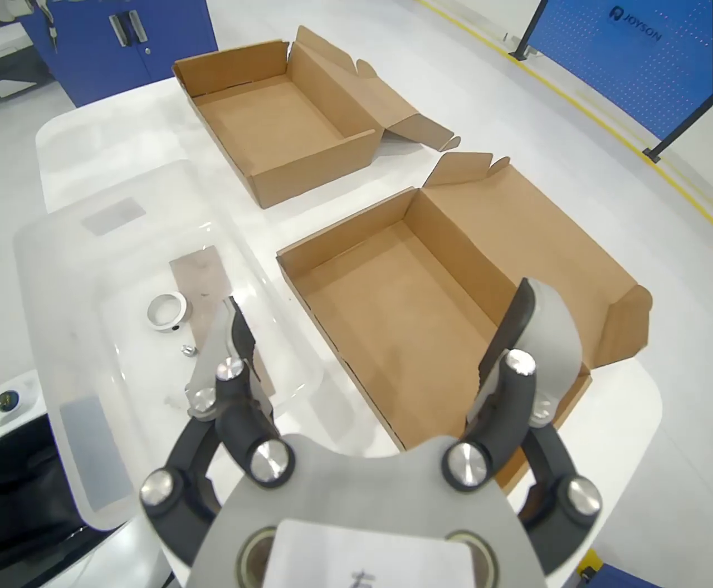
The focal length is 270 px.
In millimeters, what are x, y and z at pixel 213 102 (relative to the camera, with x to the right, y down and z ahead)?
(-289, -337, 485)

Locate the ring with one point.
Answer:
[166,312]

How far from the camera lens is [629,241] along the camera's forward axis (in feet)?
5.093

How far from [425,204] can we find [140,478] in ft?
1.498

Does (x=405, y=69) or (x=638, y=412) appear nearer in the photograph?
(x=638, y=412)

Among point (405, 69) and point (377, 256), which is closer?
point (377, 256)

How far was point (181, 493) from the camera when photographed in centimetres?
6.0

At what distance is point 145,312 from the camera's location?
29.5cm

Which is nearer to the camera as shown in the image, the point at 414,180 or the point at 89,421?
the point at 89,421

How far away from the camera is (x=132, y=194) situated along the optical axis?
0.908ft

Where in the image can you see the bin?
(66,267)

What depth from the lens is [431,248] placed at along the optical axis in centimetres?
39.8

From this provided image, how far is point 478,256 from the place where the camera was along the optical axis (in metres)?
0.344

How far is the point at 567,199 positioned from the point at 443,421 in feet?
6.184

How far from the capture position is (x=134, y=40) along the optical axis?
0.900m

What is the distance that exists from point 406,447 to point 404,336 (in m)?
0.124

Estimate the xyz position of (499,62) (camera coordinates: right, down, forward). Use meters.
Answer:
(1.242, -1.992, 2.362)

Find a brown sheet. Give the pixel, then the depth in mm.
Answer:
[200, 274], 340 mm

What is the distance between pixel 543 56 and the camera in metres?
2.488

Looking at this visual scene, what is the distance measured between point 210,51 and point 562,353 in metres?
1.737
